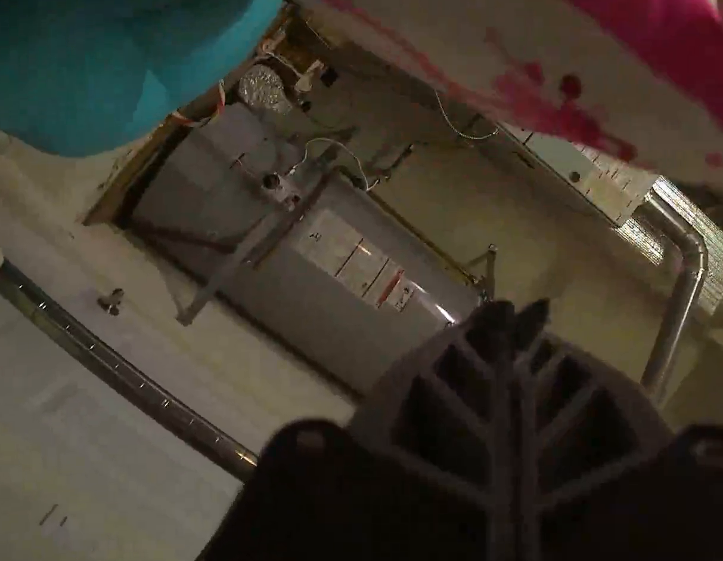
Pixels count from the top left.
Which of these is closer to the viewer: pixel column 189, row 523 or pixel column 402, row 176?
[1] pixel column 402, row 176
[2] pixel column 189, row 523
=> 2
From the camera, how far is pixel column 99, row 294?
[1] 94cm
[2] 184cm
=> 2
Pixel column 36, row 332 is how far from the camera?
[1] 40cm
[2] 94cm
[3] 145cm
[4] 61cm
=> 3
Does the camera see pixel column 446, row 537 at a greater distance than pixel column 338, row 241?
[1] No
[2] Yes
=> 1
How far is pixel column 367, row 210 from me, looking through this camera?
[1] 125cm
[2] 225cm
=> 2
For the log: distance between pixel column 36, row 332 and pixel column 402, row 176?
[1] 299cm
[2] 84cm
[3] 563cm
[4] 159cm
=> 4
Length of the straight line joining pixel column 446, row 537 and pixel column 99, row 294?
[1] 134cm
[2] 193cm
[3] 93cm
[4] 279cm
=> 2
